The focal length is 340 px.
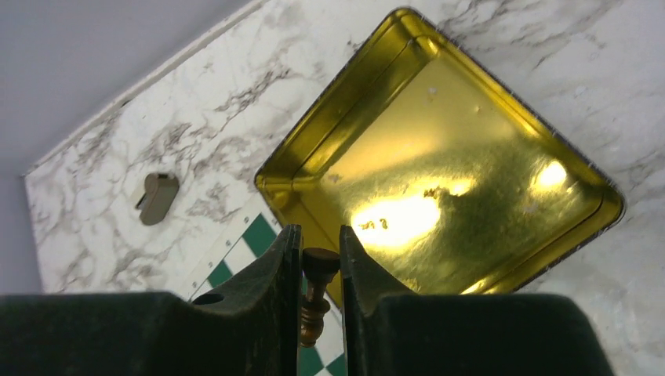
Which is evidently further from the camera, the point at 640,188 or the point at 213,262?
the point at 213,262

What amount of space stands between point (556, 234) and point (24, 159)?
758 mm

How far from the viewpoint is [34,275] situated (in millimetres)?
599

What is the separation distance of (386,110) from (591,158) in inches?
5.47

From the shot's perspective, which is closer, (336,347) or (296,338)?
(296,338)

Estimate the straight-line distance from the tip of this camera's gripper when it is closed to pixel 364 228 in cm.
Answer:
13.3

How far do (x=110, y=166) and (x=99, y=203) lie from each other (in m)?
0.060

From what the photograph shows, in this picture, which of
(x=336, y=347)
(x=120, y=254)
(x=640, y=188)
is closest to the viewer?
(x=640, y=188)

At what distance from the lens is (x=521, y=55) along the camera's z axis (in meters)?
0.224

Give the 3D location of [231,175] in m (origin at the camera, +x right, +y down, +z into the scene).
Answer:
(-0.106, -0.015, 0.353)

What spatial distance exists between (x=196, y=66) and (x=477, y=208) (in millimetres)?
325

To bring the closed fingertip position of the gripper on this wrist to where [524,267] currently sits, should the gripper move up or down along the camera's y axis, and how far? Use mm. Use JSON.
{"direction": "down", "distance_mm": 31}

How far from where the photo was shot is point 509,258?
0.228 metres

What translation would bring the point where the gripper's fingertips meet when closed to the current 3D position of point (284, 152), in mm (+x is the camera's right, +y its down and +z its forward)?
(-33, -48, 110)

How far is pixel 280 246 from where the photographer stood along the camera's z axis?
0.377ft

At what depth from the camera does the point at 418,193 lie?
0.256m

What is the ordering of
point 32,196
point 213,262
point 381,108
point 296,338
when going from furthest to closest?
1. point 32,196
2. point 213,262
3. point 381,108
4. point 296,338

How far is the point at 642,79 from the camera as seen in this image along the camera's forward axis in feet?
0.642

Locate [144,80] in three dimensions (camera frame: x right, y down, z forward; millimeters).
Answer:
(-237, -138, 423)

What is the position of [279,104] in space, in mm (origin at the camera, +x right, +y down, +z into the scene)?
(-52, -81, 321)

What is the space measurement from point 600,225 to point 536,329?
187mm

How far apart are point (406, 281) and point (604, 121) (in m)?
0.167

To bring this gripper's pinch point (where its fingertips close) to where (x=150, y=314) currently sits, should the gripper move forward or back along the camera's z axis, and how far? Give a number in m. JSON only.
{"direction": "back", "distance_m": 0.116}

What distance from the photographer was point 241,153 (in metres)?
0.346

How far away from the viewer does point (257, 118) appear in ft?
1.097

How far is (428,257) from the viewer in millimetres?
254

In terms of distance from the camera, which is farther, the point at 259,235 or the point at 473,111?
the point at 259,235
